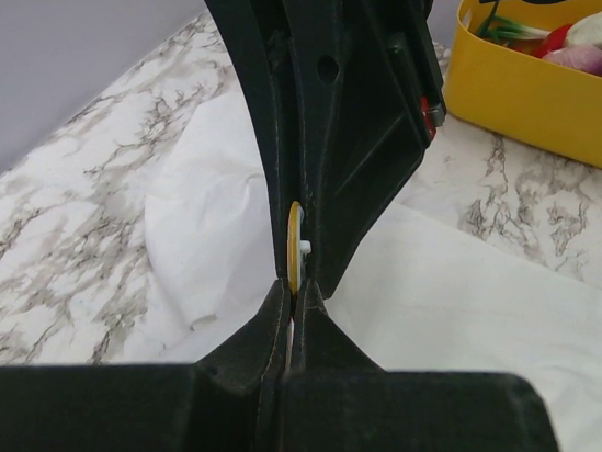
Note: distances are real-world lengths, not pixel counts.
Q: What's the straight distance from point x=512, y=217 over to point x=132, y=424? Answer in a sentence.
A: A straight line from point x=512, y=217 to point x=132, y=424 would be 50.0 centimetres long.
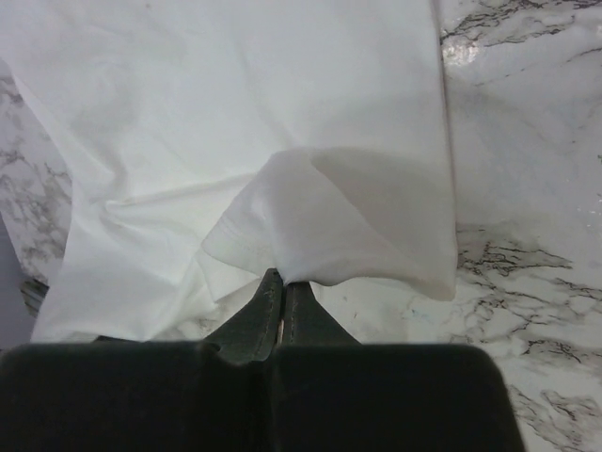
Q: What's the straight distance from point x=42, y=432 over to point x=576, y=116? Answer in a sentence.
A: A straight line from point x=42, y=432 to point x=576, y=116 would be 20.2 centimetres long.
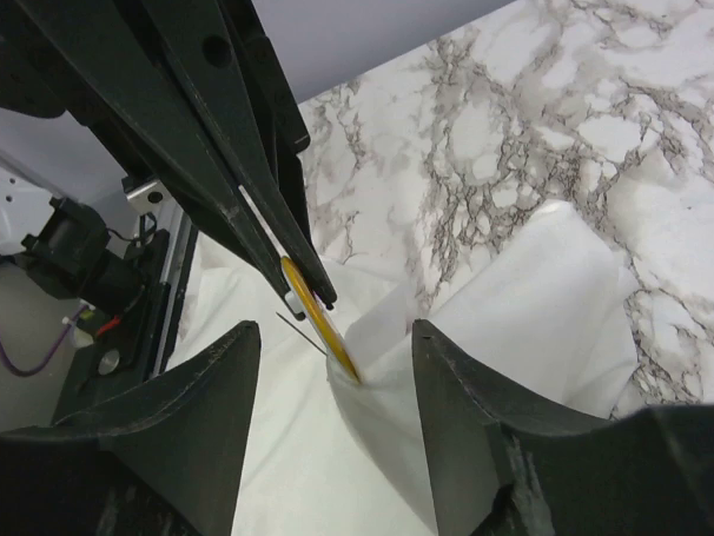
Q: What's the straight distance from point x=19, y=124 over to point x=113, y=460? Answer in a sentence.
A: A straight line from point x=19, y=124 to point x=113, y=460 would be 82.7 centimetres long.
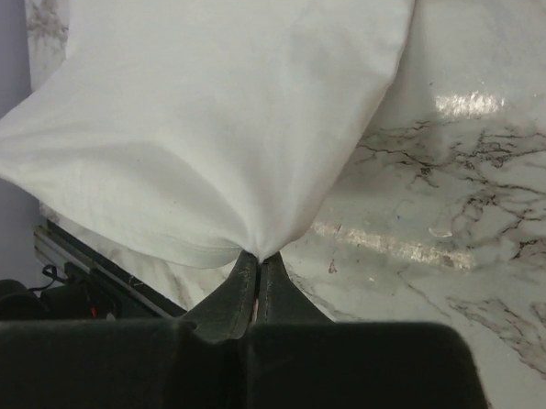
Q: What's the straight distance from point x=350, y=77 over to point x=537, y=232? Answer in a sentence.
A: A straight line from point x=350, y=77 to point x=537, y=232 would be 13.0 centimetres long.
